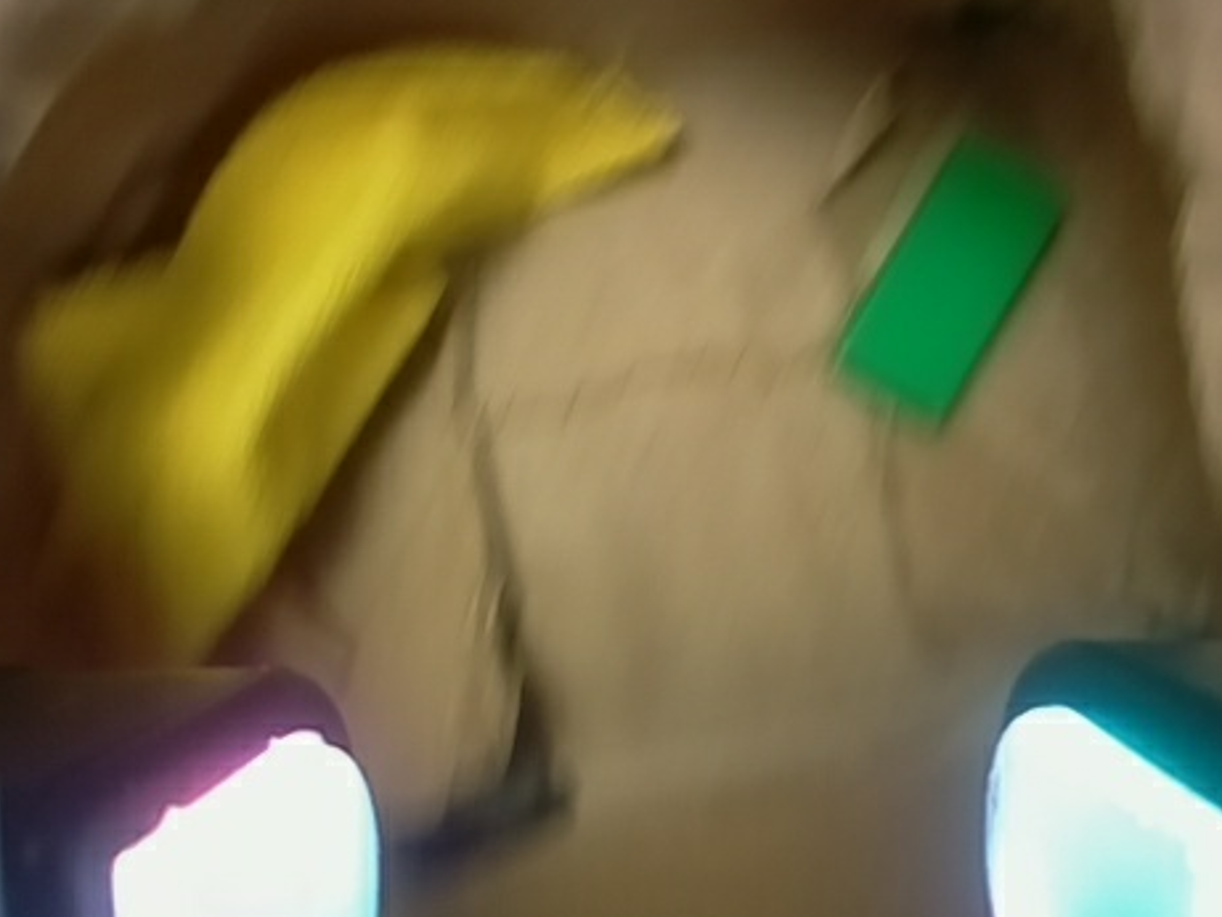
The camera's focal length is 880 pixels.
**So how far away from us is the small bright green block in this picture? I need it in centimetres. Answer in a sentence.**
Measured from the camera, the small bright green block is 21.0 cm away.

**Judging by the image, how wide do you think the small bright green block is? I need it in centimetres. Answer in a sentence.**
The real-world width of the small bright green block is close to 3.1 cm.

**Sanity check: how long is the small bright green block really? I need it in centimetres. Answer in a sentence.**
The actual length of the small bright green block is close to 6.8 cm.

